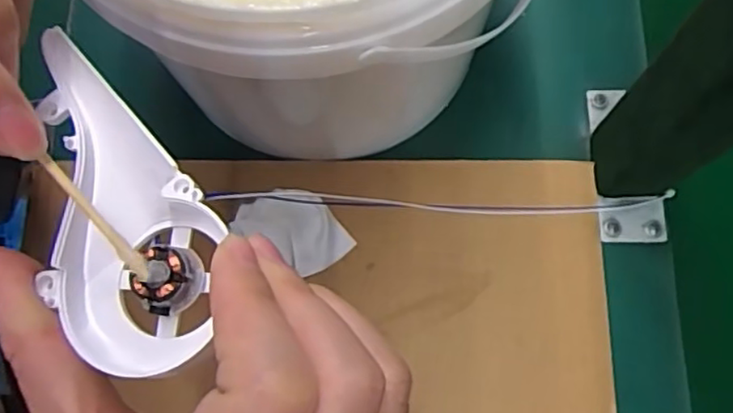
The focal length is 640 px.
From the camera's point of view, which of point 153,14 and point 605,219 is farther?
point 605,219

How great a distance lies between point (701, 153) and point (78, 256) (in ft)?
0.919

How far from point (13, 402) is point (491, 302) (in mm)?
265

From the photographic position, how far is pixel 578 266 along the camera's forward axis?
0.380m

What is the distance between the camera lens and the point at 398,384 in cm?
14.5

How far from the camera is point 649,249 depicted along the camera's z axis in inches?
15.25

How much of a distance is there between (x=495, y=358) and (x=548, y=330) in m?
0.036

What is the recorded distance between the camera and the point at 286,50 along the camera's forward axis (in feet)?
0.793

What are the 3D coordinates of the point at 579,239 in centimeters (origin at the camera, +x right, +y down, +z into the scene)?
(12.8, 2.0, 38.4)

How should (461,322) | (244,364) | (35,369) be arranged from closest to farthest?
(244,364) < (35,369) < (461,322)

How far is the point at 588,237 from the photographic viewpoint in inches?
15.11

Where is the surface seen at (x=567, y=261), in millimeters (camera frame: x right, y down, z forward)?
(120, 32, 381)

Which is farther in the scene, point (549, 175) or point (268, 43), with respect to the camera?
point (549, 175)

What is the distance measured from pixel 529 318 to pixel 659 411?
0.091 m

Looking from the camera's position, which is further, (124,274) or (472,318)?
(472,318)

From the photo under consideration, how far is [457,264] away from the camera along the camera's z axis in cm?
38.1

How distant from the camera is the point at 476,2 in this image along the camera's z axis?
0.837 feet

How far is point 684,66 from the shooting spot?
0.272 m

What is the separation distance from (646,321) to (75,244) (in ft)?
1.086

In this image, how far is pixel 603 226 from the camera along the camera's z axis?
0.392 metres

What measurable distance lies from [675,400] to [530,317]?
0.309 feet

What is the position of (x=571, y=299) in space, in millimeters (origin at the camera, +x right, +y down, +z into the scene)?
(120, 54, 376)

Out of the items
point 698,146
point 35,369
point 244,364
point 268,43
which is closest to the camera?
point 244,364
